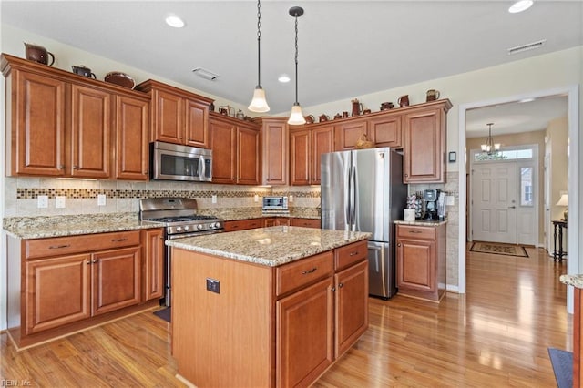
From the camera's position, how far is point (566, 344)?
2324mm

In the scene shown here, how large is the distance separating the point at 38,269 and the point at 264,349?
2.03 m

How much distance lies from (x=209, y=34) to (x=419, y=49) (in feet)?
7.03

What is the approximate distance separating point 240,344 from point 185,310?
1.61ft

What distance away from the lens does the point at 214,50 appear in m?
3.06

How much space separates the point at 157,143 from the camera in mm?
3258

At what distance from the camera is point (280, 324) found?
1.45 metres

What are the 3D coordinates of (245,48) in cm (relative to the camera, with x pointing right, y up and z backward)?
(-48, 153, -302)

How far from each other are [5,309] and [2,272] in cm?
32

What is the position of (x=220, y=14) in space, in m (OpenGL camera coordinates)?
(-0.60, 1.53, -2.44)

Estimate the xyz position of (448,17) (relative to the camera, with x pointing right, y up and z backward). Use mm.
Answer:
(1360, 1526, -2490)

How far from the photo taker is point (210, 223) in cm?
355

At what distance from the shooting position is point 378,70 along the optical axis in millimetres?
3543

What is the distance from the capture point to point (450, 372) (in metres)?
1.98

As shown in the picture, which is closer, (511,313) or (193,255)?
(193,255)

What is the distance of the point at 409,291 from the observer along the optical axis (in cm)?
350

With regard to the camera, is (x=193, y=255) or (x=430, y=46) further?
(x=430, y=46)

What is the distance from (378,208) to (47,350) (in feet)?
11.0

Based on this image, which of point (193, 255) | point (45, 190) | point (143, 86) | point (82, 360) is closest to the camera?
point (193, 255)

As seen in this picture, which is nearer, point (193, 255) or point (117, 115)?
point (193, 255)

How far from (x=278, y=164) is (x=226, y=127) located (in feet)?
3.36

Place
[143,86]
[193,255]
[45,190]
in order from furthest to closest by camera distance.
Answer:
[143,86] → [45,190] → [193,255]

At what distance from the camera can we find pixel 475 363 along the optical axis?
2.08m
